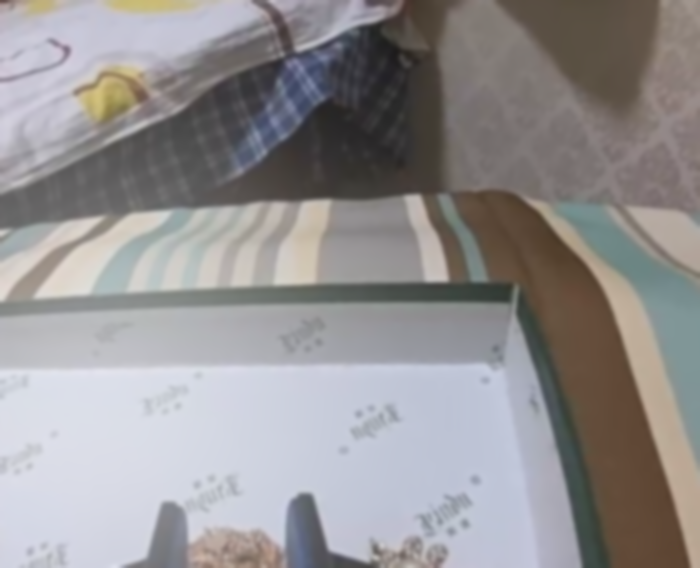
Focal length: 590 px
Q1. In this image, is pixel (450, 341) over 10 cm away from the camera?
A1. Yes

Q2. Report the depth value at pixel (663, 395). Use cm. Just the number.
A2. 19.4

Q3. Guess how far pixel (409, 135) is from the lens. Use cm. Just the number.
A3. 97.5

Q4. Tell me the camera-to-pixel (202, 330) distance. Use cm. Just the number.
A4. 20.9

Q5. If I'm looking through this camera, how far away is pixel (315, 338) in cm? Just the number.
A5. 21.0

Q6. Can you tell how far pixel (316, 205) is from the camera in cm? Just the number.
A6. 36.3

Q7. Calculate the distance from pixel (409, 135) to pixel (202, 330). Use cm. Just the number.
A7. 82.7

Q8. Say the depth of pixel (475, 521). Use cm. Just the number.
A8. 16.1

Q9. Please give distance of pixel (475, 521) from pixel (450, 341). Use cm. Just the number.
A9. 6.8

